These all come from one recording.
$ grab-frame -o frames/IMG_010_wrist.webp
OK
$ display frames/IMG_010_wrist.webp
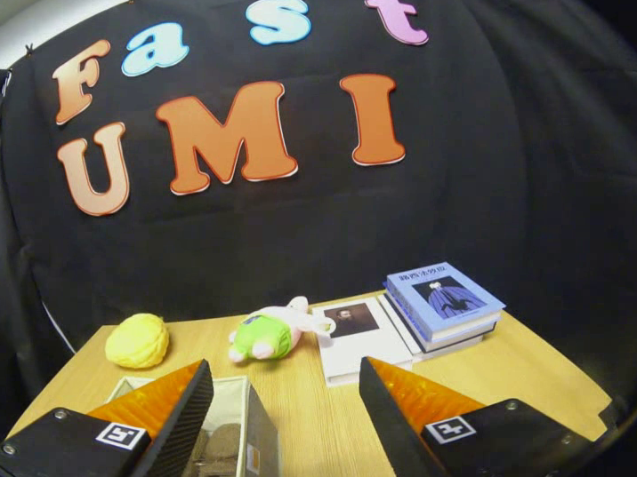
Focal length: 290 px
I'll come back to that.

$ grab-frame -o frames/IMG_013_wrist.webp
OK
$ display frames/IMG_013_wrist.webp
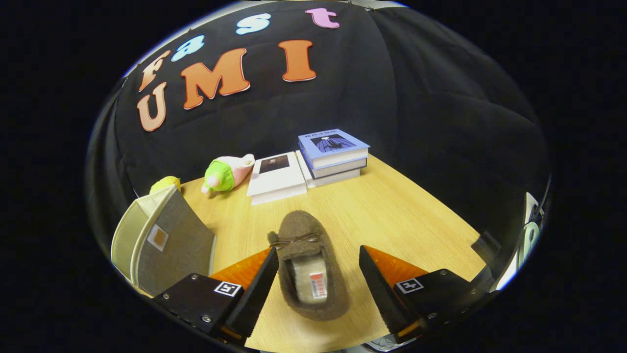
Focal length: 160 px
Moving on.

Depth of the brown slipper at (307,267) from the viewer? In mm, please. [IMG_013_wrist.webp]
200 millimetres
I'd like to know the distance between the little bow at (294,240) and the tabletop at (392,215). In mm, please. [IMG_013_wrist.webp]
211 millimetres
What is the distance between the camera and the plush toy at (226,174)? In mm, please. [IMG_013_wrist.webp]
445 millimetres
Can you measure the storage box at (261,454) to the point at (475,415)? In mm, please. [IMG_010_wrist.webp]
278 millimetres
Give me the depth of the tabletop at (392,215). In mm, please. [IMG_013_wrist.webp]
305 millimetres
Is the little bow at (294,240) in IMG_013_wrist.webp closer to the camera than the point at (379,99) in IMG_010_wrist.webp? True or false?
true
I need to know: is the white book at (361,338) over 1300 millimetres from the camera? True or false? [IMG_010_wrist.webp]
false
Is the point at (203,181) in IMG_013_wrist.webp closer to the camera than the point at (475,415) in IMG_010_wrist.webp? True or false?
false
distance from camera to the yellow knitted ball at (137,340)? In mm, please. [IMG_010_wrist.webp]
508 millimetres
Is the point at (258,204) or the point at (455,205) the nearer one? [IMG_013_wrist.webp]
the point at (258,204)
